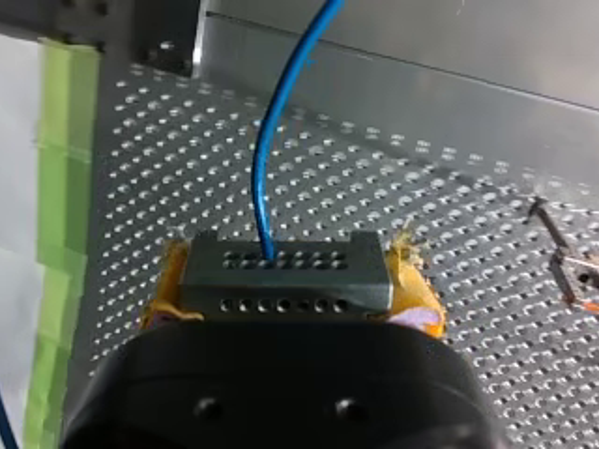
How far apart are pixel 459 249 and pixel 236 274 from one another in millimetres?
373

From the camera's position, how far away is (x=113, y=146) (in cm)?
48.9

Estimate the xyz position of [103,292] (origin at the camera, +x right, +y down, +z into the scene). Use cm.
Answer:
(-19.2, 6.7, 54.4)

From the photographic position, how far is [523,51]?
1.320 feet

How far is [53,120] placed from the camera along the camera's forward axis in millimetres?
492

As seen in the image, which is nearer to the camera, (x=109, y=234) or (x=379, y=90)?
(x=379, y=90)

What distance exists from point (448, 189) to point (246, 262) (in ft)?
1.16

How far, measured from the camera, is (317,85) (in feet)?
1.44

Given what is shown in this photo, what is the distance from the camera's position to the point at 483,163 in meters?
0.43

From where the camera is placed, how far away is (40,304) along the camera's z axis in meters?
0.56

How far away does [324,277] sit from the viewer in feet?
0.37

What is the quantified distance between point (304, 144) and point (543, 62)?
18.2cm

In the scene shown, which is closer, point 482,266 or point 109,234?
point 482,266

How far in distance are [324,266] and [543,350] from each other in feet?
1.38

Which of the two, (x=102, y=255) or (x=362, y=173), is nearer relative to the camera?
(x=362, y=173)

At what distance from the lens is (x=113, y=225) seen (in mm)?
516

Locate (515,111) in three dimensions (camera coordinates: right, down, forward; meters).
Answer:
(0.158, -0.083, 0.417)
